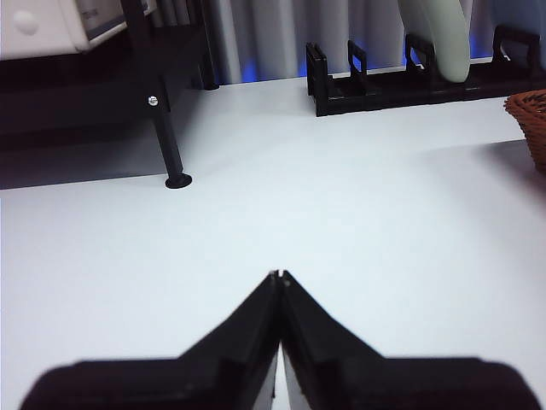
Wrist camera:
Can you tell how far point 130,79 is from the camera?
Approximately 0.350 metres
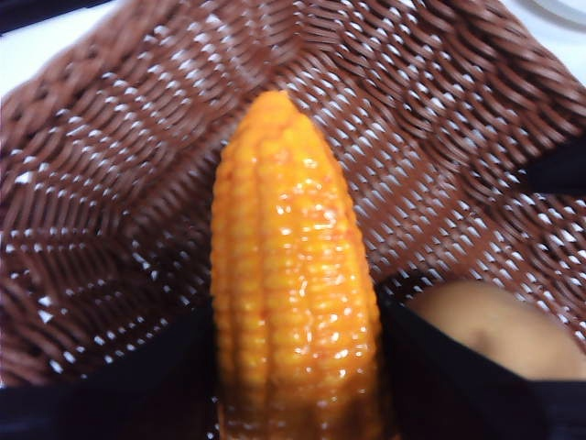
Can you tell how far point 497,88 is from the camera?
Approximately 0.183 metres
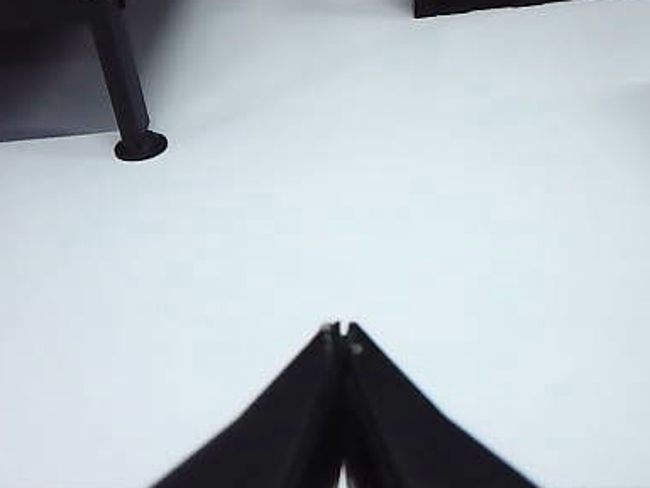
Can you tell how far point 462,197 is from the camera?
Approximately 0.351 metres
